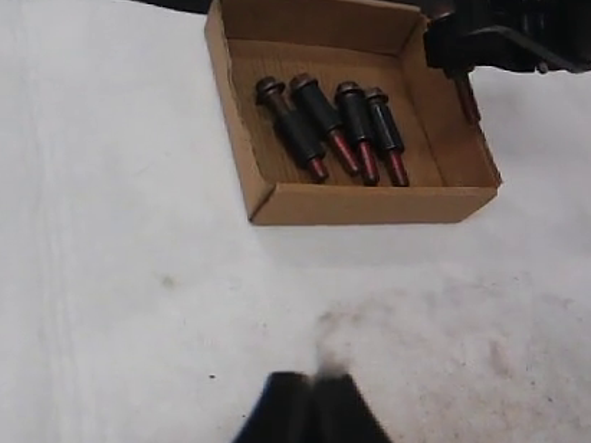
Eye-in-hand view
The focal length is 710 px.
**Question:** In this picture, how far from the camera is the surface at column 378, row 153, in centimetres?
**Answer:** 45.6 cm, roughly.

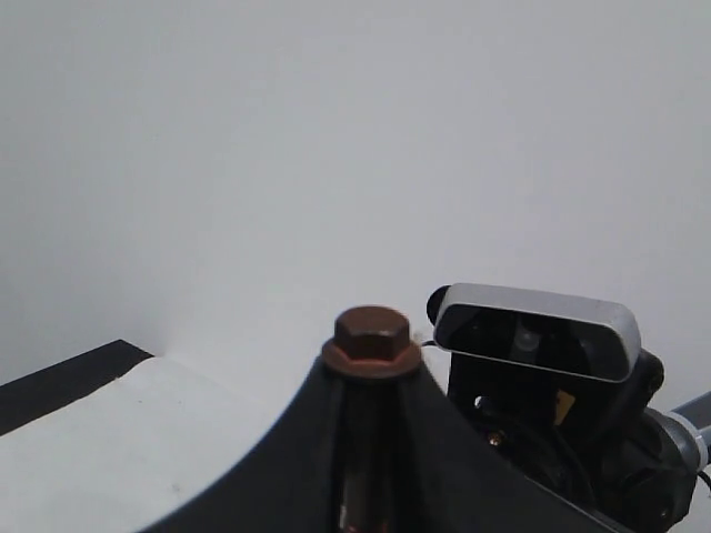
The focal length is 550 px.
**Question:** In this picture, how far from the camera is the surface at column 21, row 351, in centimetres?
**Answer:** 90.4 cm, roughly.

